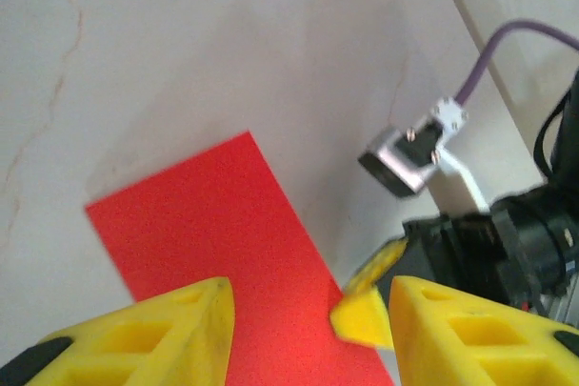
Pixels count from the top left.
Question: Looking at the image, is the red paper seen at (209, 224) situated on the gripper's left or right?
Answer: left

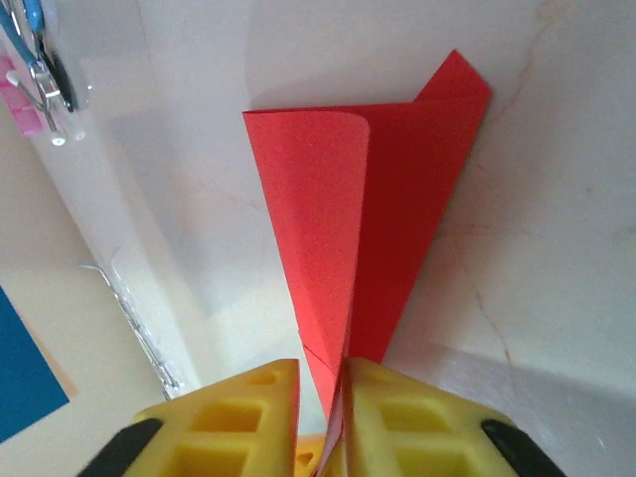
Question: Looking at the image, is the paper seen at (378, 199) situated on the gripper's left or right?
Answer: right

